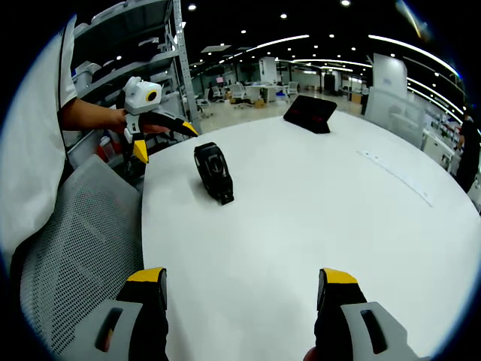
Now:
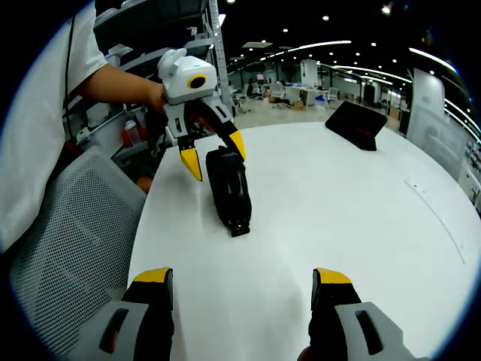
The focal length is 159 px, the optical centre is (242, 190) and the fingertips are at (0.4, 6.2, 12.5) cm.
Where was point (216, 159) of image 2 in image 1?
[201, 152]
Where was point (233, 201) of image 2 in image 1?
[219, 179]
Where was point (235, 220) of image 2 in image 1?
[222, 192]
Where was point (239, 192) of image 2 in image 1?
[222, 172]
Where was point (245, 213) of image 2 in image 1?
[228, 186]
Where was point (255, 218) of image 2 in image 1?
[236, 190]
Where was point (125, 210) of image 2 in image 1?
[126, 208]
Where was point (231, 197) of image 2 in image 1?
[218, 175]
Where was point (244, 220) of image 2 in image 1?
[228, 190]
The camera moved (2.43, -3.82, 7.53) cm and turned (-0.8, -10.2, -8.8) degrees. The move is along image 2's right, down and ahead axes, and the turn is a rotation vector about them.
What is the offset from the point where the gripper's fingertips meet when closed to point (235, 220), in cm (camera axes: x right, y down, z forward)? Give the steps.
In image 1: (222, 192)
Lens distortion: small
Corrected for the turn = (222, 192) rotated by (0.8, 10.2, 8.8) degrees = (250, 189)
Shift in y = 189 − 220 = -31 px
Pixels from centre = 189 − 190 = -1 px
Depth = (focal length × move down − pixels from centre × move ahead) / shift = (159 × (-3.82) − (-1) × 7.53) / (-31) = (-607.38 − (-7.53)) / (-31) = -599.85 / (-31) = 19.4 cm
Right of the camera = (x − centre x) × depth / focal length = (235 − 242) × 19.4 / 159 = -0.9 cm
Down from the camera = (y − centre y) × depth / focal length = (220 − 190) × 19.4 / 159 = 3.7 cm
From the fingertips = (right, down, depth) − fingertips = (-0.9, 3.7, 19.4) − (0.4, 6.2, 12.5) = (-1.3, -2.5, 6.9) cm
Between the fingers? no
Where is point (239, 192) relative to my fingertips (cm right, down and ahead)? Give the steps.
In image 1: (222, 172)
Lens distortion: small
Corrected for the turn = (222, 172) rotated by (0.8, 10.2, 8.8) degrees = (253, 169)
Shift in y = 169 − 192 = -23 px
Pixels from centre = 169 − 190 = -21 px
Depth = (focal length × move down − pixels from centre × move ahead) / shift = (159 × (-3.82) − (-21) × 7.53) / (-23) = (-607.38 − (-158.13)) / (-23) = -449.25 / (-23) = 19.5 cm
Right of the camera = (x − centre x) × depth / focal length = (239 − 242) × 19.5 / 159 = -0.4 cm
Down from the camera = (y − centre y) × depth / focal length = (192 − 190) × 19.5 / 159 = 0.2 cm
From the fingertips = (right, down, depth) − fingertips = (-0.4, 0.2, 19.5) − (0.4, 6.2, 12.5) = (-0.8, -6.0, 7.0) cm
Between the fingers? no
